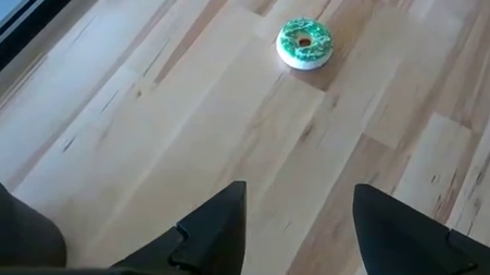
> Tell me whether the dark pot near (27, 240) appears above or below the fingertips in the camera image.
below
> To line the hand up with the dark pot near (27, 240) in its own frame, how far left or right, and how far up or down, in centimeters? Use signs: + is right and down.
-16.1, 7.4
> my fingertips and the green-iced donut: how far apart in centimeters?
23.3
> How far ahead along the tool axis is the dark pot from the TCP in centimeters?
8.1
